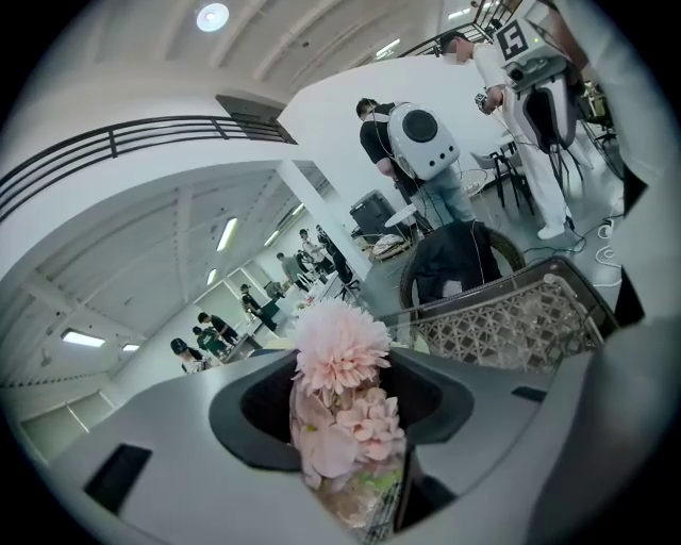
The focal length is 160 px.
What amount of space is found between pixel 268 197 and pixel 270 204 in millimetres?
496

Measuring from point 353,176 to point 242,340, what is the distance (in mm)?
4035

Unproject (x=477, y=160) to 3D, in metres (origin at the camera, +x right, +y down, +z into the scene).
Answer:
(1.676, -1.382, 1.408)

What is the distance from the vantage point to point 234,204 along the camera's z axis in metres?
2.65

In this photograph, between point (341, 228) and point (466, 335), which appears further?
point (341, 228)

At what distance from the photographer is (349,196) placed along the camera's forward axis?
2.98m

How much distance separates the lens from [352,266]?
9.312 ft

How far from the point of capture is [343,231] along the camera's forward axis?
8.660 ft

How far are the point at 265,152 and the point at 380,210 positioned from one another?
1.93 m

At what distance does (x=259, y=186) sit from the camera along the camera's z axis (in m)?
2.80

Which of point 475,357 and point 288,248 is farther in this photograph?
point 288,248

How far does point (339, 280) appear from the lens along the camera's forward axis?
223.7 cm

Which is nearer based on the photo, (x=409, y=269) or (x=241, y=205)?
(x=409, y=269)

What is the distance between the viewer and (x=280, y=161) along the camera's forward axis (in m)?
2.15

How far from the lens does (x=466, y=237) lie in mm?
609

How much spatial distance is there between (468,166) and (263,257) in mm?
5394

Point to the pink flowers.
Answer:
(343, 387)

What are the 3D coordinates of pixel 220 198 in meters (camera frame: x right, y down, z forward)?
(-2.014, -1.199, 2.150)
